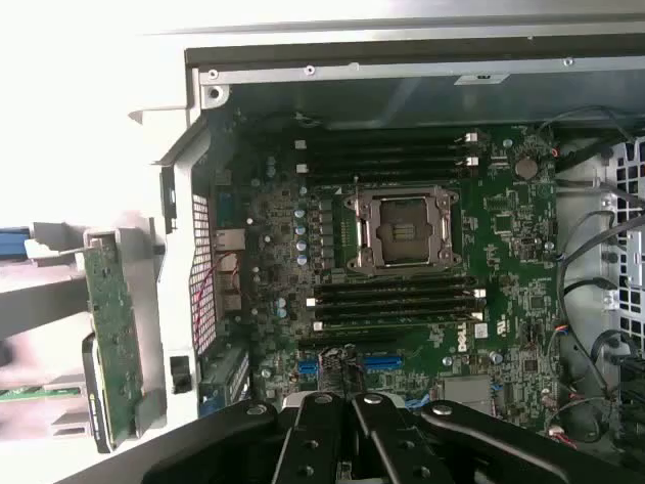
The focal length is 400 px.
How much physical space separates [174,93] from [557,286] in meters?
0.350

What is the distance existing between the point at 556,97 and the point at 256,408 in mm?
305

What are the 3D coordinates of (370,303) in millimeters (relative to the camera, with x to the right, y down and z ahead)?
(43, 55, 357)

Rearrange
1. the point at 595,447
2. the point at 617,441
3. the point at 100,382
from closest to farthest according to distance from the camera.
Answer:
1. the point at 100,382
2. the point at 617,441
3. the point at 595,447

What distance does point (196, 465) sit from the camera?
3.32 inches

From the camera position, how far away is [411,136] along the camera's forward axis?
0.356 m

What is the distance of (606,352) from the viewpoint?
1.206 ft

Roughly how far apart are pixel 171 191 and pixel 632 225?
0.342 metres

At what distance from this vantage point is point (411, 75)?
0.211m

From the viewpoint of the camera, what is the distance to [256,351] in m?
0.359

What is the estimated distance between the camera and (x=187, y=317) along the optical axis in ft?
0.679

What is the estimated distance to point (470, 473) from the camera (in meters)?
0.095

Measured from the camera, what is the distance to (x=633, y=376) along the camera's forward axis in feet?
1.032

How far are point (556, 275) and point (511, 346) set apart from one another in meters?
0.077

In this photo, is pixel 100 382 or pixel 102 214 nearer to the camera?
pixel 100 382

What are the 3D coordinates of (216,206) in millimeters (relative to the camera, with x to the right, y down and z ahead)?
(-90, -30, 341)

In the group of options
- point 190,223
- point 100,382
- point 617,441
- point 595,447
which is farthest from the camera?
point 595,447

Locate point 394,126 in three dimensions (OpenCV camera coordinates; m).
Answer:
(0.063, -0.101, 0.353)

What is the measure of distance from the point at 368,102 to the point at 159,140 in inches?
5.81

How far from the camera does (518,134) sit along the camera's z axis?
36.3 centimetres

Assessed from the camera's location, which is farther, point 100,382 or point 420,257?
point 420,257

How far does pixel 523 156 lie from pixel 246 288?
0.274 meters

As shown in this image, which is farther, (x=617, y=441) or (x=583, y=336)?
(x=583, y=336)
